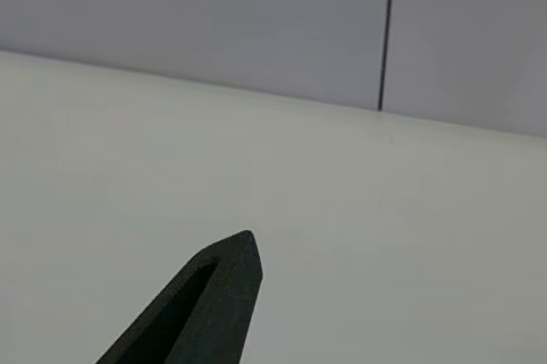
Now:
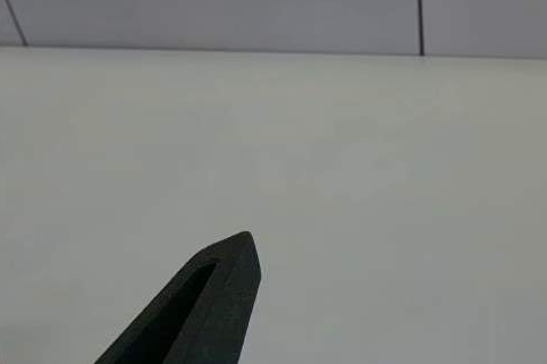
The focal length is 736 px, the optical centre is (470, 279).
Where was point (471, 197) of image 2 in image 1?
[414, 252]
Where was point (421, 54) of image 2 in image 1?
[378, 109]
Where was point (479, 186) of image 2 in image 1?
[423, 242]
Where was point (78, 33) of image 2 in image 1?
[36, 40]
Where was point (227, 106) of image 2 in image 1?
[181, 132]
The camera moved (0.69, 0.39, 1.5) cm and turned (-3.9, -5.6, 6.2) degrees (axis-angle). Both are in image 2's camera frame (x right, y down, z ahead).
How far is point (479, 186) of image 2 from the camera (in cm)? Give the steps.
In image 1: (423, 242)
Lens distortion: small
With the camera's turn undone = (423, 242) rotated by (3.9, 5.6, -6.2) degrees = (488, 193)
Shift in x = 488 − 479 = 9 px, too small to triangulate
Depth ≈ 54.9 cm
